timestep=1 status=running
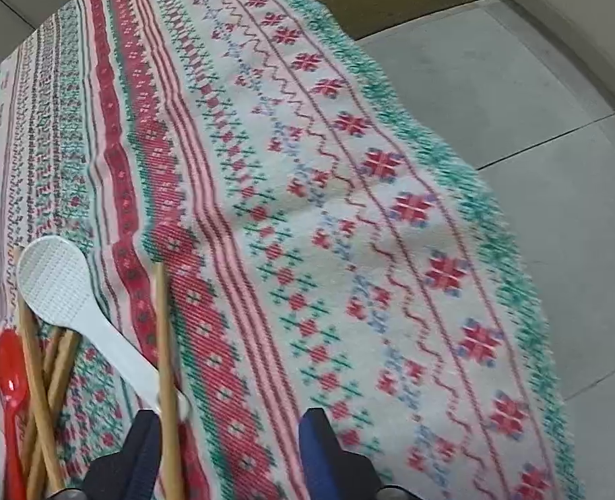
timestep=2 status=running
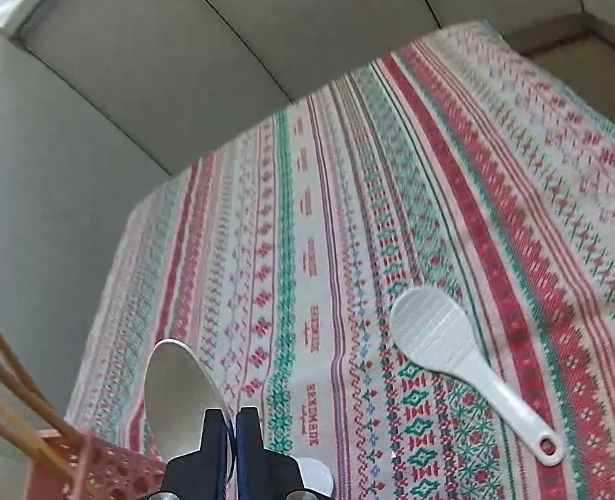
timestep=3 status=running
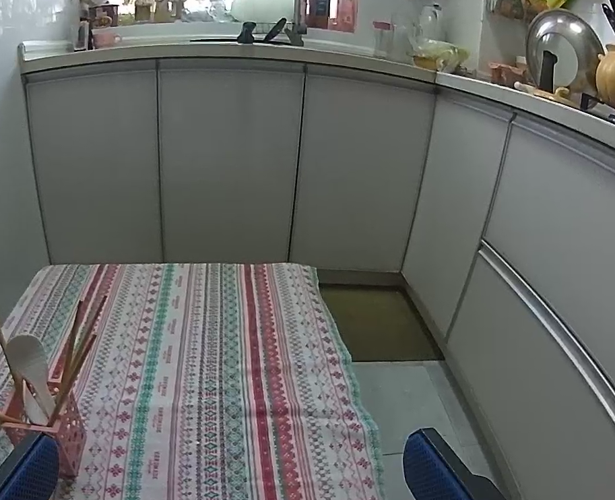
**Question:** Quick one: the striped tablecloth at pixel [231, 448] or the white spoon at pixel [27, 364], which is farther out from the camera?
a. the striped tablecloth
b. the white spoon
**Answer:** a

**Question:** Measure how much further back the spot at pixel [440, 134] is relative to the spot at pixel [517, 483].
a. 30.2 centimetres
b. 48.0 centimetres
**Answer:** b

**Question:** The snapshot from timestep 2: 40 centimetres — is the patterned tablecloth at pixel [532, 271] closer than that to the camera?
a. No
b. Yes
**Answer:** b

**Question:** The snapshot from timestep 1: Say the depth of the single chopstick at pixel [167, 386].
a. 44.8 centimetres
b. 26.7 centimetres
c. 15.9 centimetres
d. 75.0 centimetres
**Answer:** c

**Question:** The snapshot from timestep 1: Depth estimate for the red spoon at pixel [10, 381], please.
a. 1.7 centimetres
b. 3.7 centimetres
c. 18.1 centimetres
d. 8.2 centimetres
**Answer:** c

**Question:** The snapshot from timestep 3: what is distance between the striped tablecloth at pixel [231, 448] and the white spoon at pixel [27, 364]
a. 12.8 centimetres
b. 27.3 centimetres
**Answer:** b

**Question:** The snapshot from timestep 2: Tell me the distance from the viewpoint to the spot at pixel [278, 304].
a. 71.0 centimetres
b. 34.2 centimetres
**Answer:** b

